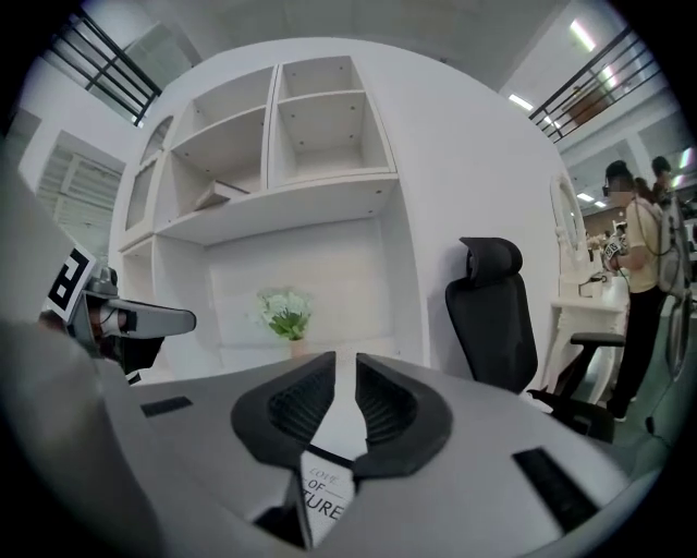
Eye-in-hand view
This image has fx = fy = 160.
the spot at (x=497, y=291) distance from viewpoint: 18.9 inches
the spot at (x=312, y=338) rearward offset from the spot at (x=408, y=290): 7.2 inches
which farther the spot at (x=469, y=316) vs the spot at (x=419, y=257): the spot at (x=469, y=316)
